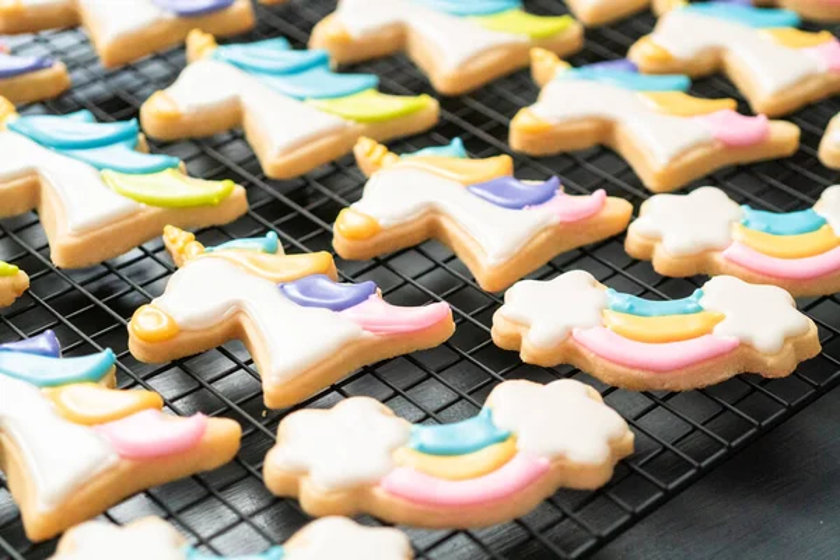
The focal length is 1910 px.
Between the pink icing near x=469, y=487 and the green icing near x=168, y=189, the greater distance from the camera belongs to the green icing.
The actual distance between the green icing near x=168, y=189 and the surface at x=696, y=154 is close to 16.3cm.
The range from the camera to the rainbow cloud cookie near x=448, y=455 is 47.9cm.
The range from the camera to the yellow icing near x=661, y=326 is 51.7cm.
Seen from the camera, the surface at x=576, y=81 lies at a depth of 61.8cm.
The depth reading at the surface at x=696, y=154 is 59.3cm.
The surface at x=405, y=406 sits 53.5cm from the camera.
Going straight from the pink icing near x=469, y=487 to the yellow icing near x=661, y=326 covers 8.0cm.
